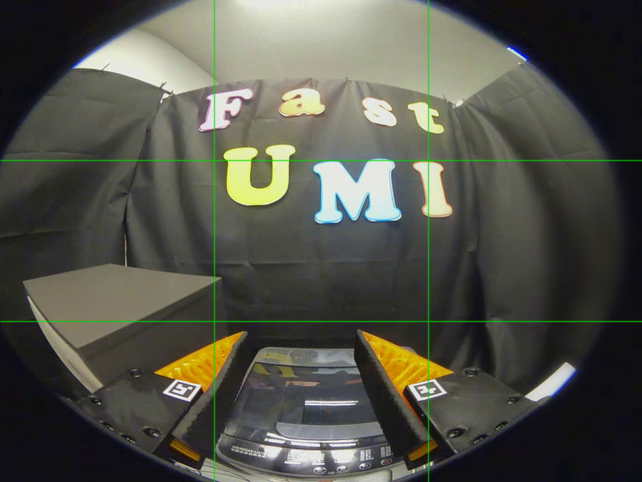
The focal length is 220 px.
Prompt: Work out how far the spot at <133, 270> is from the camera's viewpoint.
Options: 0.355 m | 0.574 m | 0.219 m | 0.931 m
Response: 0.355 m

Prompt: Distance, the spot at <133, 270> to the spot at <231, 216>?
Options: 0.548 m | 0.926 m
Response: 0.548 m

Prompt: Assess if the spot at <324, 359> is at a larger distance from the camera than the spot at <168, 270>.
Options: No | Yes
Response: No

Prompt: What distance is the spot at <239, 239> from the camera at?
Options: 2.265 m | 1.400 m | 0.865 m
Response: 0.865 m

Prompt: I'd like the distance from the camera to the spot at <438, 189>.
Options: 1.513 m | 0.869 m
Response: 0.869 m

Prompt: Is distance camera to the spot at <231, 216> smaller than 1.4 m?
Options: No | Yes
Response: Yes

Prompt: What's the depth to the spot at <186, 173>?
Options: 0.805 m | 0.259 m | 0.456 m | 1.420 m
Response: 0.805 m

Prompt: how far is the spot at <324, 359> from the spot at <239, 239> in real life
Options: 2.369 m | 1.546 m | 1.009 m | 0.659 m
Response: 0.659 m

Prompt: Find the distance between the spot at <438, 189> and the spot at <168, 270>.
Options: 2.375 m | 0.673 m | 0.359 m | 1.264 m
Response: 1.264 m

